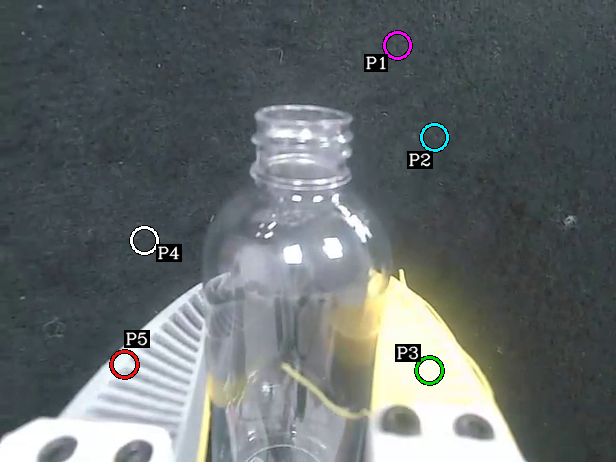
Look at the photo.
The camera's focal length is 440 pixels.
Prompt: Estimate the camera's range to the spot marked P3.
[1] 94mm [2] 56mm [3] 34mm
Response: [1] 94mm

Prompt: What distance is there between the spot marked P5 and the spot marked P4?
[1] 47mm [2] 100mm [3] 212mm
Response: [2] 100mm

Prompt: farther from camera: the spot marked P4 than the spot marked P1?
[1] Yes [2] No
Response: [2] No

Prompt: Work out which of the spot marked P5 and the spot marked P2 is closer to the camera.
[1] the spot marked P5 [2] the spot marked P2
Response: [1] the spot marked P5

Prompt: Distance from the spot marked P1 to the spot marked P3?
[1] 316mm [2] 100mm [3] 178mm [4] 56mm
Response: [3] 178mm

